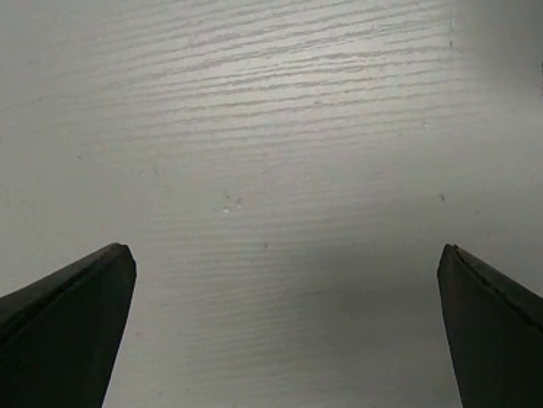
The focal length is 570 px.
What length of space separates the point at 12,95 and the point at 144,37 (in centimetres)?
7.1

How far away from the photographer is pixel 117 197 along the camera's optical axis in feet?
0.891

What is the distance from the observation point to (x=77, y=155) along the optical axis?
0.273m

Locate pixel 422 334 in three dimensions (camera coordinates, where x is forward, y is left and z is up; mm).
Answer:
(253, -68, -58)

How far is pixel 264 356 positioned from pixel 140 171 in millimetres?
103

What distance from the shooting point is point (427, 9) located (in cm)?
23.6

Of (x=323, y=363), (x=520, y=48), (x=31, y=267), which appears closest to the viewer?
(x=520, y=48)

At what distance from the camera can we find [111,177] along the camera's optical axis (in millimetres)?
271

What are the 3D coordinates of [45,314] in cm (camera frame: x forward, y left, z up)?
(10.4, 4.0, -1.9)

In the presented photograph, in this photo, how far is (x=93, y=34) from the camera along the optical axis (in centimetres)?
26.4

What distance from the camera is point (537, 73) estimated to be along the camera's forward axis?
231 millimetres

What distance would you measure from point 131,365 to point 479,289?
0.681 ft

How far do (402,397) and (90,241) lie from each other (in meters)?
0.163

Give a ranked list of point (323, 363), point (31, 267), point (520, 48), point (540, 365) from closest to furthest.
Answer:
1. point (540, 365)
2. point (520, 48)
3. point (323, 363)
4. point (31, 267)

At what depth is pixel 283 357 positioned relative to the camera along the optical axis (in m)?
0.266

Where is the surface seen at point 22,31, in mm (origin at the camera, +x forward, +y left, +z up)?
(270, 115, 80)

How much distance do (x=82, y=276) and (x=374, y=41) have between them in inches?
6.68

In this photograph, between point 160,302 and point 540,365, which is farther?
point 160,302

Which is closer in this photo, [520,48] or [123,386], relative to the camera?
[520,48]

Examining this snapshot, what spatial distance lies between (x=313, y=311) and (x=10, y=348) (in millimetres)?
180

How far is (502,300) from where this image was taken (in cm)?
10.2

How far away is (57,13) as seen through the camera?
266 millimetres

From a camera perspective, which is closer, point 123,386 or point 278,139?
point 278,139
